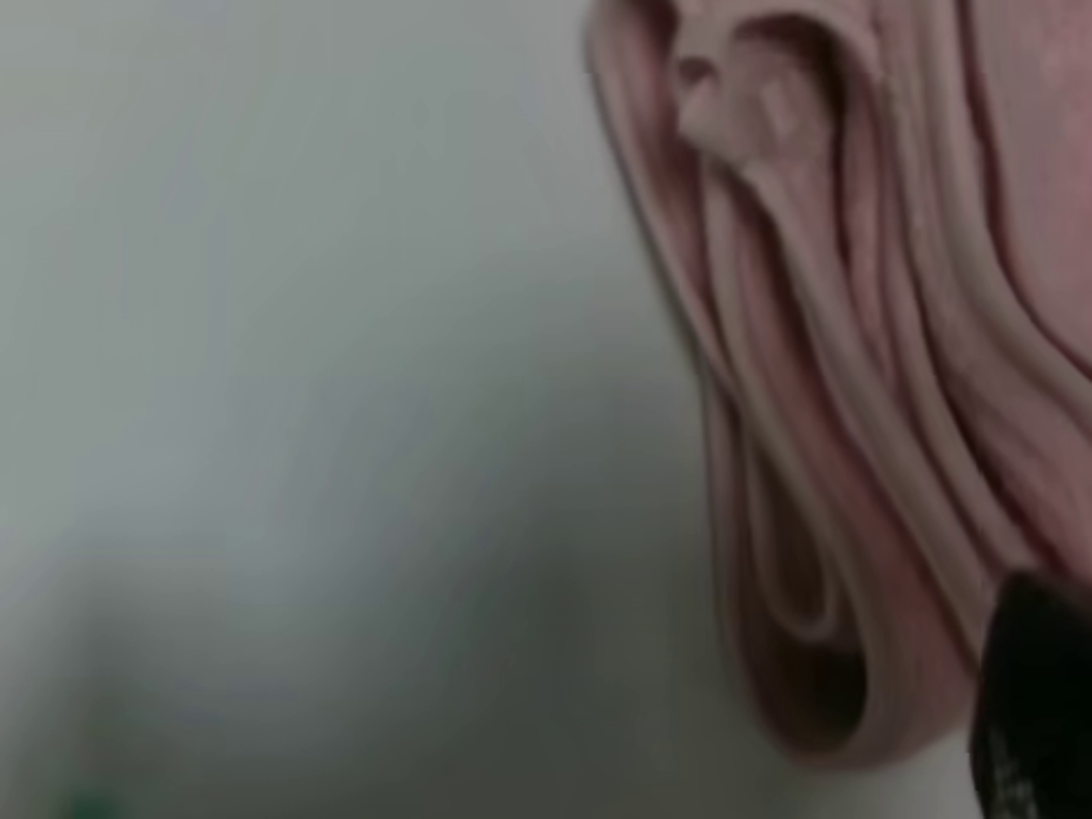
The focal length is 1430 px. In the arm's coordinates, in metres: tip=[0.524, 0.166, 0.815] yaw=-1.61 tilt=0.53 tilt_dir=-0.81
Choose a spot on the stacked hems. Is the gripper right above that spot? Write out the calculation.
Stacked hems: at (850, 411)
Spot straight below the gripper: (163, 532)
Offset right in the picture ≈ 0.087 m
Offset up in the picture ≈ 0.018 m
Picture right, in the arm's axes = (cos(yaw), sin(yaw)) = (cos(-1.61), sin(-1.61)) = (-0.039, -0.999)
Picture up, in the arm's axes = (-sin(yaw), cos(yaw)) = (0.999, -0.039)
Move = offset right · picture right + offset up · picture up = 0.087 · (-0.039, -0.999) + 0.018 · (0.999, -0.039) = (0.015, -0.088) m
Target = tip + move = (0.524, 0.166) + (0.015, -0.088) = (0.539, 0.078) m
Length of the move = √(0.015² + (-0.088)²) = 0.089 m
Lined up (within 0.02 m)? 0.089 ≥ 0.02, so no
